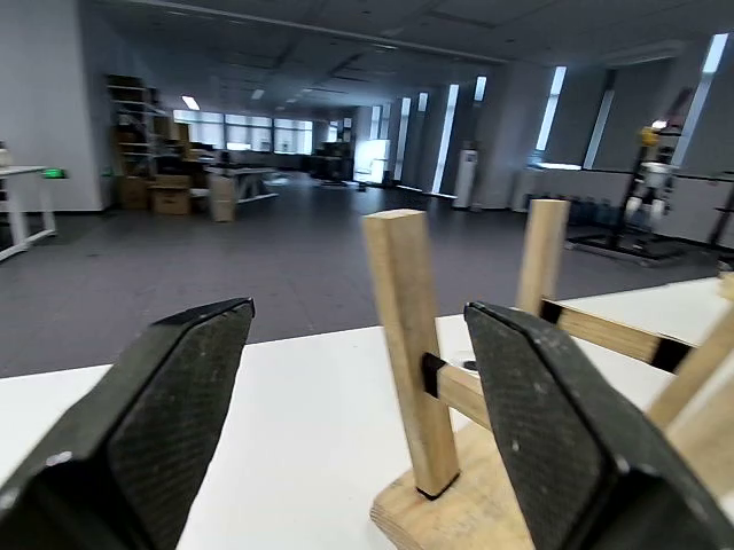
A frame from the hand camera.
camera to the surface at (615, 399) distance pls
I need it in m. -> about 0.057 m
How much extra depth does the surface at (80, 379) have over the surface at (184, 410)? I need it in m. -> about 0.335 m
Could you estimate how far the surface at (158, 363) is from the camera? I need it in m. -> about 0.062 m
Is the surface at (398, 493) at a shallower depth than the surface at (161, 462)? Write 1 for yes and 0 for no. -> 0
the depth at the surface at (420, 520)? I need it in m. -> about 0.249 m
